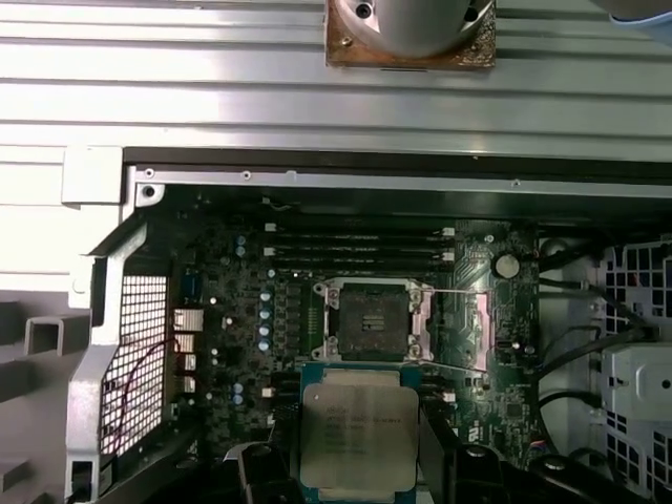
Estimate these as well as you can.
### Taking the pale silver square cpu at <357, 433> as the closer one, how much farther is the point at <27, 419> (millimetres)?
213

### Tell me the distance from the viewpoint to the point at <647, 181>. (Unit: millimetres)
211

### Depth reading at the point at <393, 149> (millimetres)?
386

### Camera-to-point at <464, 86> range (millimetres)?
389

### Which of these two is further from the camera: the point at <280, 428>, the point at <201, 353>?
point at <201, 353>

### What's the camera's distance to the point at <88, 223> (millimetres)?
212

